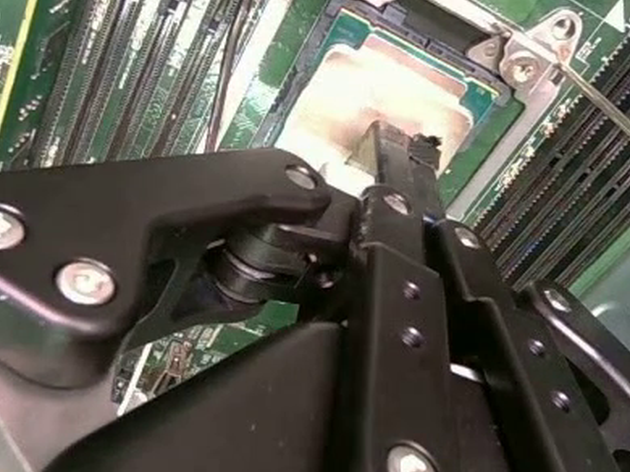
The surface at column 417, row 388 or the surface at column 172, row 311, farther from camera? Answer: The surface at column 172, row 311.
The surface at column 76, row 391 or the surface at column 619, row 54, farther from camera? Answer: The surface at column 619, row 54.
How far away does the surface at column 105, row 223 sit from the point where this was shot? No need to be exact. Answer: ~80mm.
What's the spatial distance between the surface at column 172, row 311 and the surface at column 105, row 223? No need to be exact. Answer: ~28mm.
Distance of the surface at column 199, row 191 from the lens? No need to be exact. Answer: ~95mm.
